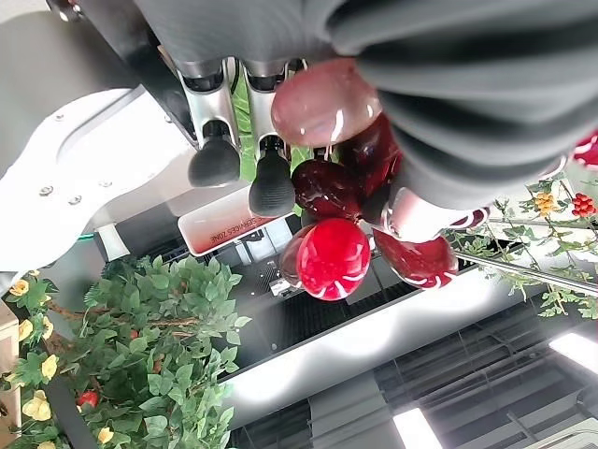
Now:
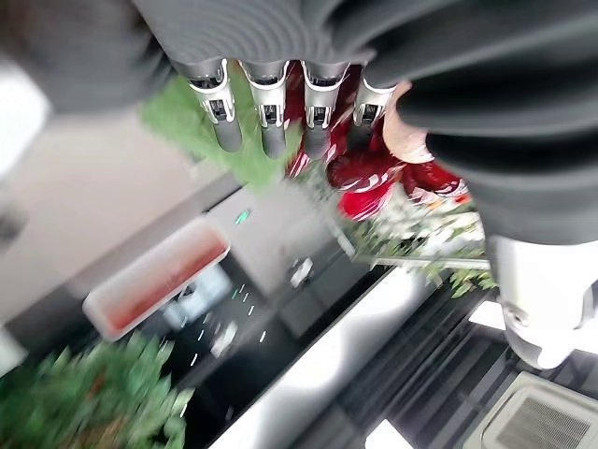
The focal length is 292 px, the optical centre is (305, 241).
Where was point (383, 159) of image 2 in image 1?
moved
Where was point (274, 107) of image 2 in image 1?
moved
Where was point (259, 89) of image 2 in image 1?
on the gripper
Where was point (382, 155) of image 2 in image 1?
moved
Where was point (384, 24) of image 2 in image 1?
on the gripper
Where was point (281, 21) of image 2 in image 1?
on the gripper
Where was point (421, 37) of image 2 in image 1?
on the gripper
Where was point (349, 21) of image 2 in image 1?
on the gripper
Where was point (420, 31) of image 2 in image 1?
on the gripper
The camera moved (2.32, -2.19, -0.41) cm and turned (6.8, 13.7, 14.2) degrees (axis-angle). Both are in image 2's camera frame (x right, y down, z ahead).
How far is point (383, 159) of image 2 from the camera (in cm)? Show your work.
In image 1: it moved, so can't triangulate
Depth ≈ 23.7 cm
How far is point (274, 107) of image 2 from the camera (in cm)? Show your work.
In image 1: it moved, so can't triangulate
Depth ≈ 11.8 cm
